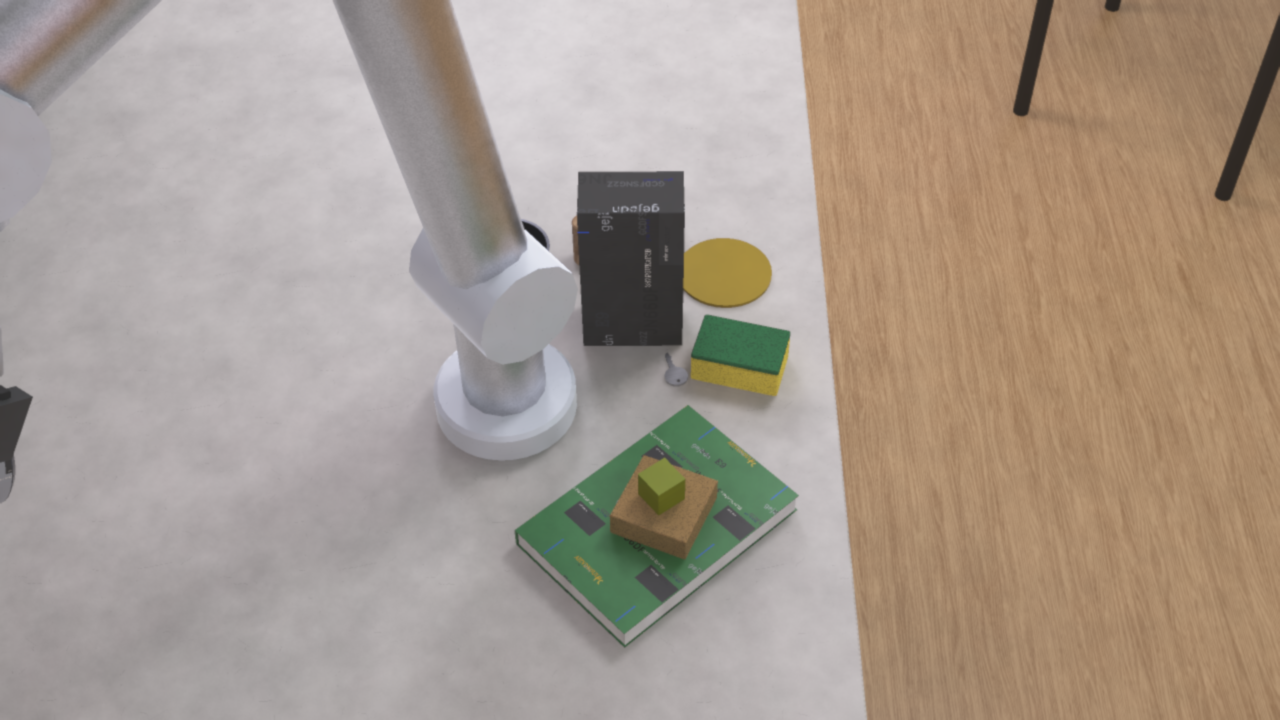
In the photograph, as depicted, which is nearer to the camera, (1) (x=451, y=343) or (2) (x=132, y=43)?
(1) (x=451, y=343)

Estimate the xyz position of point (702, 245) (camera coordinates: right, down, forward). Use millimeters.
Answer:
(66, -122, 1675)

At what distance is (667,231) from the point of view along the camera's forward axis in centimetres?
146.6

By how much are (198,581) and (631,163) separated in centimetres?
67.4

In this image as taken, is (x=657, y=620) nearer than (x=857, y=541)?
Yes

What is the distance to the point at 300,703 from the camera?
1322 millimetres

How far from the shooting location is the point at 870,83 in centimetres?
287.9

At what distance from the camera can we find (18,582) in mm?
1404

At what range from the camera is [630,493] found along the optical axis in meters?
1.403

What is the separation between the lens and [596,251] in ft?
4.872

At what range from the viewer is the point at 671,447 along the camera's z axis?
4.826 feet

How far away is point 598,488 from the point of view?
144.0cm

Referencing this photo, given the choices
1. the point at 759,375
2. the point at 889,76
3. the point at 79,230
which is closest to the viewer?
the point at 759,375

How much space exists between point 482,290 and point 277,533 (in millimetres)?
310

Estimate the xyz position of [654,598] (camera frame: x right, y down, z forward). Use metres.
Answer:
(0.013, 0.206, 1.362)

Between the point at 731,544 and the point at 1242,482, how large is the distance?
1.179m

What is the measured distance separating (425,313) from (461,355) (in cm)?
18.5

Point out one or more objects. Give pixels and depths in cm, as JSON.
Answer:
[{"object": "book", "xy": [640, 571], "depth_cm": 138.0}, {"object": "key", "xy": [675, 373], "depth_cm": 155.8}]
